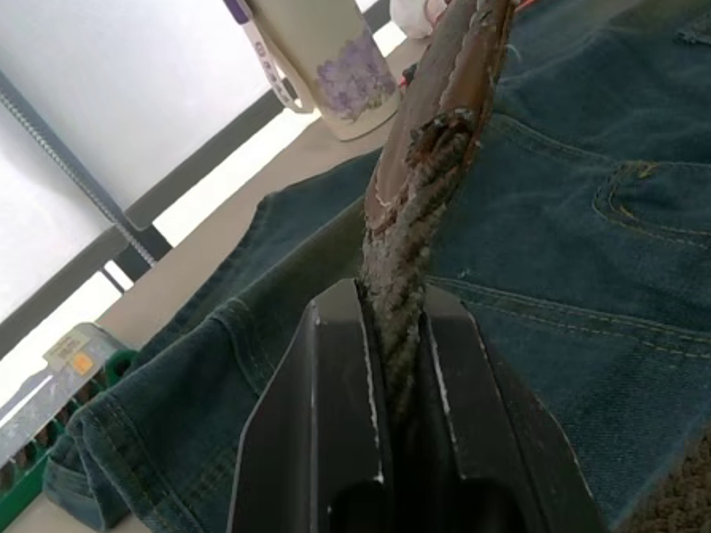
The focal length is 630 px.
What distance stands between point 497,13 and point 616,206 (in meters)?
0.177

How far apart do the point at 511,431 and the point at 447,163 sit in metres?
0.033

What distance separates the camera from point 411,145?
0.268 ft

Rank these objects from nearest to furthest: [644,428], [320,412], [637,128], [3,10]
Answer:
[320,412]
[644,428]
[637,128]
[3,10]

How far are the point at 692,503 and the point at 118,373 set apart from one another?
1.122ft

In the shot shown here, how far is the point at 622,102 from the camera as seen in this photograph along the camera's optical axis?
0.301 metres

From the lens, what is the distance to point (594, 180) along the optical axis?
0.267 metres

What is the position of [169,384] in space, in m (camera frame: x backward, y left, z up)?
(-0.283, 0.086, -0.054)

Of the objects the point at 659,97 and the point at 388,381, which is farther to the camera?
the point at 659,97

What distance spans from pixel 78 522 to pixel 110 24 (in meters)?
0.569

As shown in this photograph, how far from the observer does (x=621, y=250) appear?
227 millimetres

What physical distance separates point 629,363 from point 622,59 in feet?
0.663

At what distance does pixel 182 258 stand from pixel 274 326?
25.7 cm

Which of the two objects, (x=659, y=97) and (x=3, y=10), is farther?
(x=3, y=10)

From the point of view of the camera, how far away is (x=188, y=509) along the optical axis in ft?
0.824

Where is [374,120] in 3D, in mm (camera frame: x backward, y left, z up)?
(-495, -14, 116)

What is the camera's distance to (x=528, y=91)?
0.348 meters

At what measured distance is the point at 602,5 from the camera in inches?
16.44

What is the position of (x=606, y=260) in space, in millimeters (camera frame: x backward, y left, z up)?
(-229, -90, 2)

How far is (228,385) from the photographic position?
29.2 centimetres

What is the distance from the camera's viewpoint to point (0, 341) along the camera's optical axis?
2.046ft

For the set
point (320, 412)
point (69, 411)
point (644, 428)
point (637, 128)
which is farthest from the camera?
point (69, 411)
